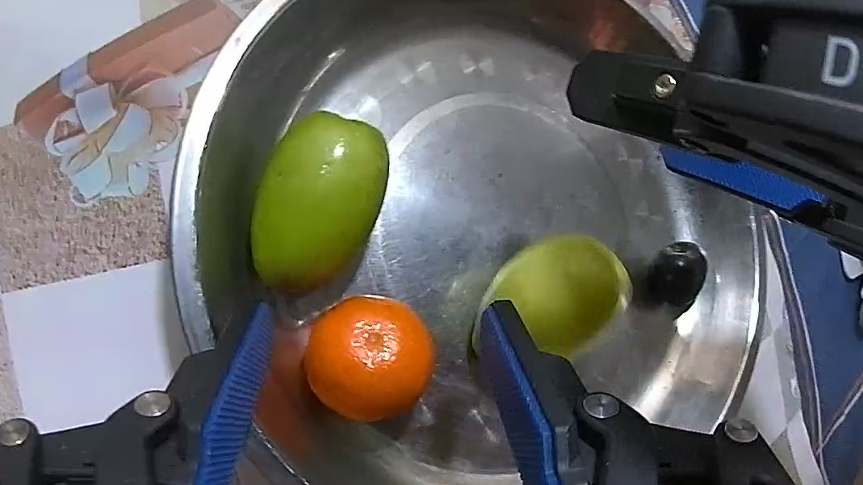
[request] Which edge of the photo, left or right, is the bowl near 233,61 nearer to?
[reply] left
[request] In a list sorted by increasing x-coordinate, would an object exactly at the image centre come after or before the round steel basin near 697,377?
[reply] before
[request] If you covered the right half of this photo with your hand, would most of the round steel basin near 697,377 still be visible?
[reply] no
